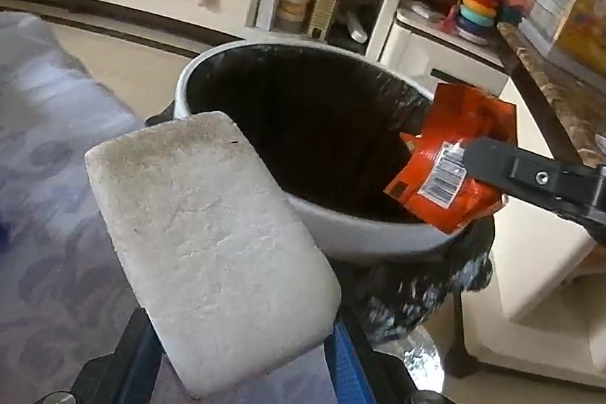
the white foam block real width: 45 mm
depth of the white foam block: 108 mm
